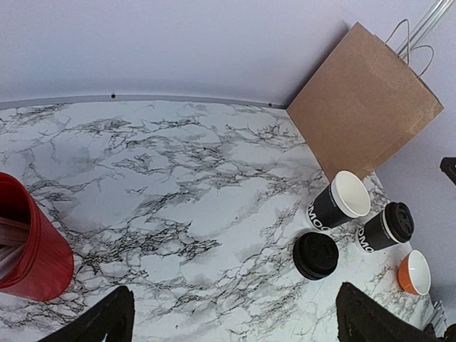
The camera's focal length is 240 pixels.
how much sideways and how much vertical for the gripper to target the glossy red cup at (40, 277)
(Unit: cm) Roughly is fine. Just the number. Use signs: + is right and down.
[-19, 7]

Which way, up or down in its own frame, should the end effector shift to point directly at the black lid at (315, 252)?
down

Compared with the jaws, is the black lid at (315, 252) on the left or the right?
right

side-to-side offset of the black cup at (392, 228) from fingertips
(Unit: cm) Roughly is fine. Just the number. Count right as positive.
30

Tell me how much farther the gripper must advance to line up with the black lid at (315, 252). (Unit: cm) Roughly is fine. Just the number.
23

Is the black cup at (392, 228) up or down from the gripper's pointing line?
down

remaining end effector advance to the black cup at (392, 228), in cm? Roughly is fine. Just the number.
24

